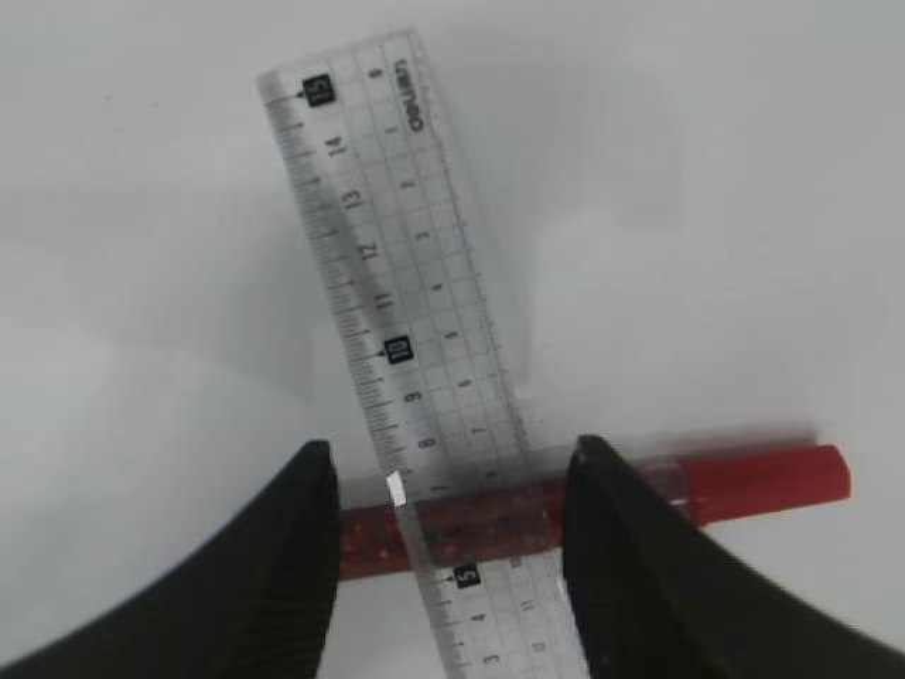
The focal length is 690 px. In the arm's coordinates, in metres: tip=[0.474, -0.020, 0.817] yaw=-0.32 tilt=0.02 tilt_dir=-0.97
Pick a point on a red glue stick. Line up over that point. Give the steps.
Red glue stick: at (707, 481)
Spot straight below the gripper: (444, 390)
Offset right in the image ≈ 0.055 m
Offset up in the image ≈ -0.020 m
Image right, in the arm's axes = (cos(yaw), sin(yaw)) = (cos(-0.32), sin(-0.32)) = (0.949, -0.315)
Image up, in the arm's axes = (-sin(yaw), cos(yaw)) = (0.315, 0.949)
Move = offset right × image right + offset up × image up = 0.055 × (0.949, -0.315) + (-0.020) × (0.315, 0.949) = (0.046, -0.036) m
New position = tip + move = (0.474, -0.020) + (0.046, -0.036) = (0.520, -0.056) m
Length of the move = √(0.046² + (-0.036)²) = 0.058 m
Lined up before the move (within 0.02 m)? 0.058 ≥ 0.02, so no
